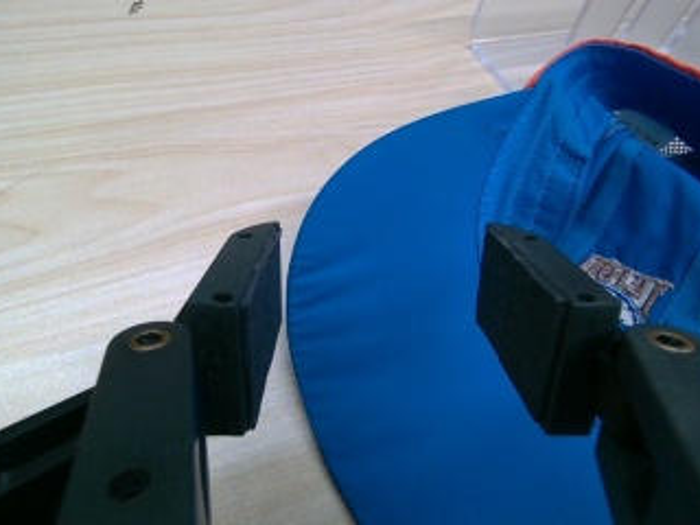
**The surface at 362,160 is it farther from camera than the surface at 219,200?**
No

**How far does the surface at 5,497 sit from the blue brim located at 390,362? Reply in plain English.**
The distance separating the blue brim located at 390,362 and the surface at 5,497 is roughly 4.1 in.

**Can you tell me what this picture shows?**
A blue cap lies upside down on a pale wood-grain surface, with the two black jaws of a gripper in front of it and some clear plastic behind.

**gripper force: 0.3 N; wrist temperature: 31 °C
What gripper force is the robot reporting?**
0.3 N

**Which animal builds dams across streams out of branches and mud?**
The beaver

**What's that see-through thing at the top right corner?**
It's something made of clear plastic, perhaps a container or rack.

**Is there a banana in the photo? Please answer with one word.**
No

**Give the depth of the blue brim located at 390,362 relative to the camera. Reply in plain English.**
The blue brim located at 390,362 sits 5.8 in from the camera.

